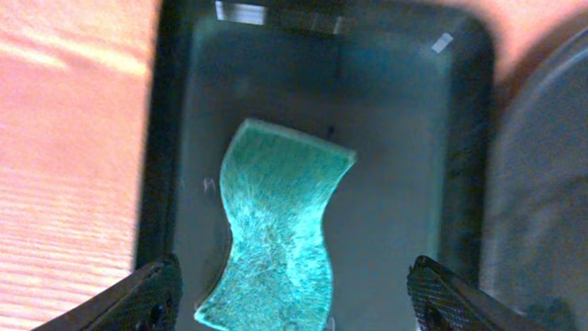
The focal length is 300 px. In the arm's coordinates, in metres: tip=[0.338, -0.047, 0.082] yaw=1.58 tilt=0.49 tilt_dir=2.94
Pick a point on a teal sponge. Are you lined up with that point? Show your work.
Teal sponge: pixel (275, 225)
Spot straight below the gripper: (280, 230)
Offset right in the picture: about -0.003 m
Offset up in the picture: about 0.003 m
Picture right, in the arm's axes = (cos(yaw), sin(yaw)) = (cos(1.58), sin(1.58)) = (-0.009, 1.000)
Picture up, in the arm's axes = (-sin(yaw), cos(yaw)) = (-1.000, -0.009)
Move = offset right * picture right + offset up * picture up = -0.003 * (-0.009, 1.000) + 0.003 * (-1.000, -0.009) = (-0.003, -0.003) m
New position = tip + move = (0.338, -0.047) + (-0.003, -0.003) = (0.335, -0.050) m
Length of the move = sqrt((-0.003)^2 + (-0.003)^2) = 0.004 m
Lined up (within 0.02 m)? 0.004 < 0.02, so yes
